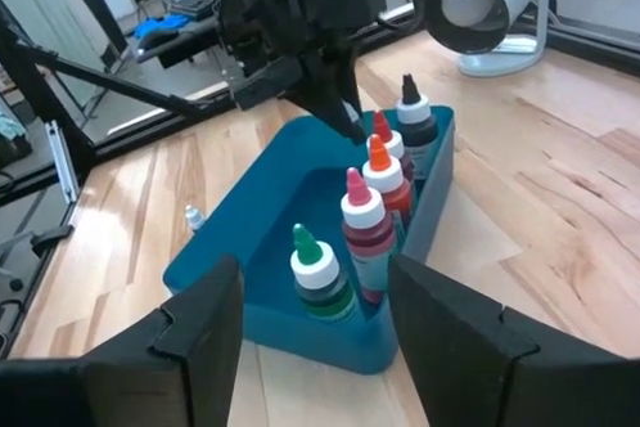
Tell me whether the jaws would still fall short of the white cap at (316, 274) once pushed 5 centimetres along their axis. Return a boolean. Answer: true
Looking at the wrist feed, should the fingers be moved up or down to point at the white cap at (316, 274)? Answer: down
